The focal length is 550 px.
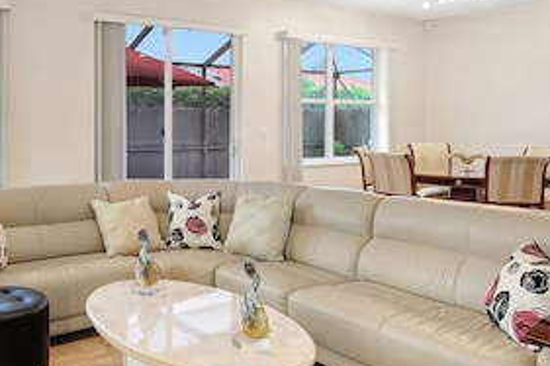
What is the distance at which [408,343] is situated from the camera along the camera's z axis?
2.71m

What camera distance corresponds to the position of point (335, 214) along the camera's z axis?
12.5 feet

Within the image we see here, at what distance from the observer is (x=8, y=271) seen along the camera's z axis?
3125 millimetres

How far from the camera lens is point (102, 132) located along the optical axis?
5269 mm

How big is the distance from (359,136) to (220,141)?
8.21ft

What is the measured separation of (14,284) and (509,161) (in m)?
4.15

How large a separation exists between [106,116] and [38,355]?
3119 mm

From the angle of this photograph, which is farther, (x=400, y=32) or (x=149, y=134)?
(x=400, y=32)

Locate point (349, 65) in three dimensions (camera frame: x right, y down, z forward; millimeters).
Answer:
(988, -1688, 8026)

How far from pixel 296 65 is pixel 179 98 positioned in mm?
1619

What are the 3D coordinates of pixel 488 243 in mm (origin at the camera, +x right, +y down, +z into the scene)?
(1040, 286, 3160)

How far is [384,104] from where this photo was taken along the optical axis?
830 centimetres

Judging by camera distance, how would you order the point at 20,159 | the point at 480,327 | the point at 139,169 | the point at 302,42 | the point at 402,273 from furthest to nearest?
the point at 302,42, the point at 139,169, the point at 20,159, the point at 402,273, the point at 480,327

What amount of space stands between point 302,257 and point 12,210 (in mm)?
1948

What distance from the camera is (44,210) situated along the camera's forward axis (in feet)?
11.8

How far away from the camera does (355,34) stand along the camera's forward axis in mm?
7741

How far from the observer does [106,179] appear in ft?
17.6

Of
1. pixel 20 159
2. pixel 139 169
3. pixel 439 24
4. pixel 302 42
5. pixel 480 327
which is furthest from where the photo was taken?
pixel 439 24

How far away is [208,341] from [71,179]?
3.44m

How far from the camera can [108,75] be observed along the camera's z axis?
207 inches

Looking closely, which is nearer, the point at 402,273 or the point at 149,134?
the point at 402,273

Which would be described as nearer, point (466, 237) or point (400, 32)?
point (466, 237)

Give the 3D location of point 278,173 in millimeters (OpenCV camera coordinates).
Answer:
(-4, -143, 7008)
